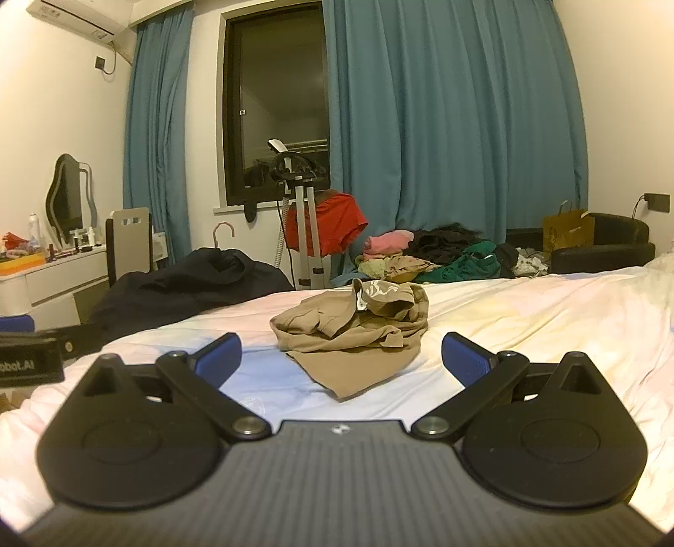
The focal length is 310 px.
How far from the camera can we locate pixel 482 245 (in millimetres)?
1342

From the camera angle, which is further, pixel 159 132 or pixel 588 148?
pixel 159 132

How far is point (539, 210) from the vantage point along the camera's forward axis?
1.592m

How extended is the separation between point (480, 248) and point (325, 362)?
1.128 metres

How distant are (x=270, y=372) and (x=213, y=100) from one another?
1980mm

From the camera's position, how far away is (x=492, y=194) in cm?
160.8

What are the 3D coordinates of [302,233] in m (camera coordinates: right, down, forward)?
(-0.169, -0.122, 1.286)

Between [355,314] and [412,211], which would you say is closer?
[355,314]

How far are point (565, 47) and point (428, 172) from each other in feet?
4.623

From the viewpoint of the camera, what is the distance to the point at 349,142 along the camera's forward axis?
1.619 metres

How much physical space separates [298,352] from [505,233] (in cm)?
156.4

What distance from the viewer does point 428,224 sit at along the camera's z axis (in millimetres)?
1668

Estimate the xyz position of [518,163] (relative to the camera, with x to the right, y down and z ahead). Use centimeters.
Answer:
(100.8, -57.9, 154.4)

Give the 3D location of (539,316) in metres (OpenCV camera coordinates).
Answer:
(0.384, 0.105, 0.522)

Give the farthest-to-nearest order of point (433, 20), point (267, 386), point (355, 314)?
point (433, 20) > point (355, 314) > point (267, 386)

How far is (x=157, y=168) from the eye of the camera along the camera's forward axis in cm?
178.4

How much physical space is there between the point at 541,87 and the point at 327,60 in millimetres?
1317

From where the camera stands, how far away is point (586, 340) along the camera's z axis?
412 mm

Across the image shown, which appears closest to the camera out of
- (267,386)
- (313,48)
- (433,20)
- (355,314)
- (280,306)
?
(267,386)

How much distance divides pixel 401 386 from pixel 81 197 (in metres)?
2.074

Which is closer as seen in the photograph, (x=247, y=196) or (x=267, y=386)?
(x=267, y=386)

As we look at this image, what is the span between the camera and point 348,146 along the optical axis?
1627 mm

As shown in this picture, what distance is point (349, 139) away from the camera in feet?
5.304
